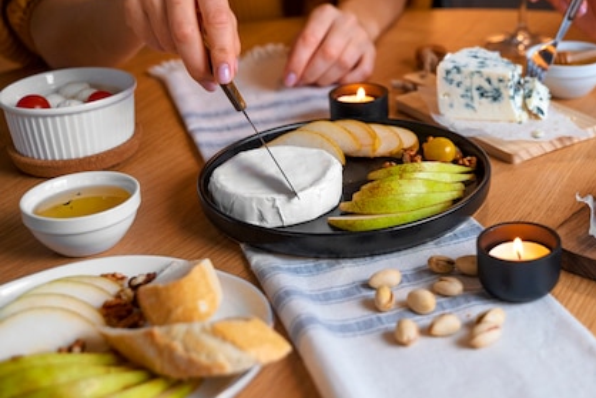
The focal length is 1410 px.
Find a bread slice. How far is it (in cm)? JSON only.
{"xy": [200, 347], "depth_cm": 95.1}
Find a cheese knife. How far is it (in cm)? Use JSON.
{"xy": [244, 111], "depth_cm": 120.0}
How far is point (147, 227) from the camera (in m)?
1.18
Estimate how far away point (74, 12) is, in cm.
146.3
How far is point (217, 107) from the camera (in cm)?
141.6
